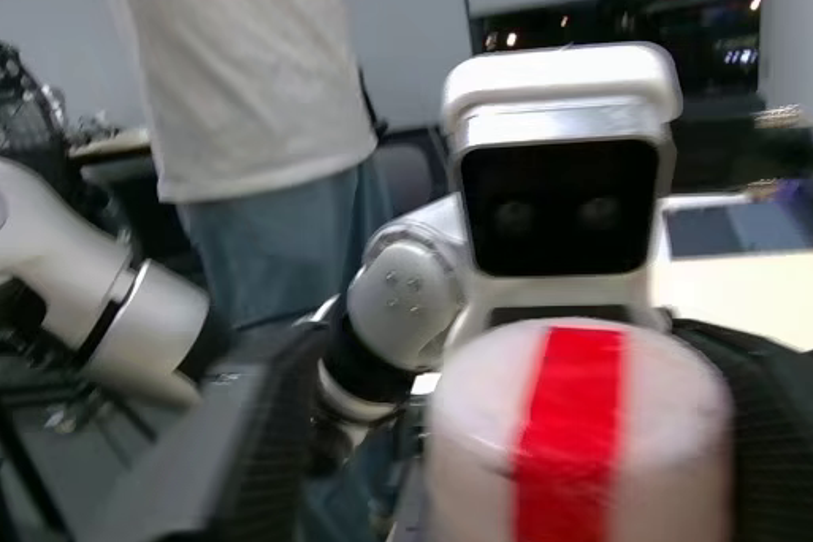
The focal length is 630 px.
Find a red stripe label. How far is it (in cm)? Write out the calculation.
Pixel: (568, 446)
Endpoints: (519, 437), (620, 447)
Size in pixels = √((620 - 519)² + (447 - 437)²) = 101 px
Physical size ≈ 1.2 cm
Distance from the camera = focal length · physical size / size in pixels = 630 · 1.2 / 101 = 7.5 cm
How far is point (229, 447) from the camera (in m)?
0.068
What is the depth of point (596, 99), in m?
0.117
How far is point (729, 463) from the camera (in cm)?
7.9
